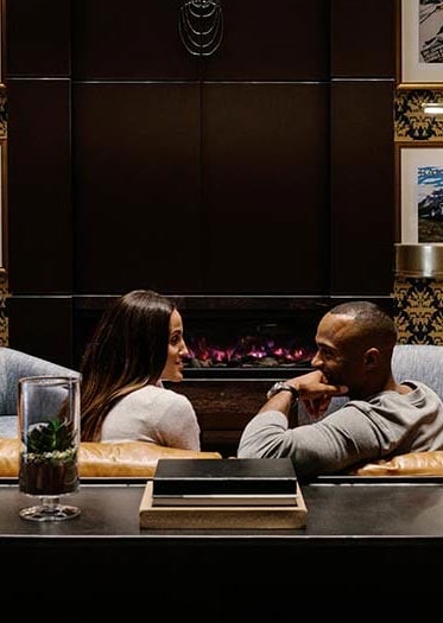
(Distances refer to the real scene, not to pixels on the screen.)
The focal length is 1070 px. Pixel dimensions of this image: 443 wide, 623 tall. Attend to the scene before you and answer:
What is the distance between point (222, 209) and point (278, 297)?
23.6 inches

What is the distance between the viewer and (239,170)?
616cm

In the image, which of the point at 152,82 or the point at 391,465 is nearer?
the point at 391,465

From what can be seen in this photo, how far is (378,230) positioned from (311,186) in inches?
18.0

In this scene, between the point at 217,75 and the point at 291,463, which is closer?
the point at 291,463

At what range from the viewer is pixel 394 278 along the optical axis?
20.5ft

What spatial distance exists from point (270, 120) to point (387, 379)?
12.2 feet

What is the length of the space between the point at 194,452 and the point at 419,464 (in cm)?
51

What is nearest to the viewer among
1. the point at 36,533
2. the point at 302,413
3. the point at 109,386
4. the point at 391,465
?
the point at 36,533

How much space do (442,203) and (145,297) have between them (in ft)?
12.3

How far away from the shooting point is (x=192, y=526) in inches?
74.1

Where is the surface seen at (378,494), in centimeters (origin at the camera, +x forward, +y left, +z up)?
(212, -31, -36)

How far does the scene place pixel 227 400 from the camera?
236 inches

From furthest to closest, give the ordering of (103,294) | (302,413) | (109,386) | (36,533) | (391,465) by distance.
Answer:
1. (103,294)
2. (302,413)
3. (109,386)
4. (391,465)
5. (36,533)

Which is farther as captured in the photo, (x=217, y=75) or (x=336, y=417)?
(x=217, y=75)

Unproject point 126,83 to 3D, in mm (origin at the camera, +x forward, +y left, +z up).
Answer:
(6078, 542, 1302)

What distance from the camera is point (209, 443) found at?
19.8 ft

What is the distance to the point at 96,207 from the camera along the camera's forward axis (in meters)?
6.14

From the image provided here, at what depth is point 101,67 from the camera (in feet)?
19.9

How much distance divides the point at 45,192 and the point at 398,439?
395cm

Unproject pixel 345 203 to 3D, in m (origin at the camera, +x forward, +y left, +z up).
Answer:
(6.09, -0.70, 0.61)

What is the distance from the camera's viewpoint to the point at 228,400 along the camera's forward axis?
236 inches

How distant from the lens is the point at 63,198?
6.05 meters
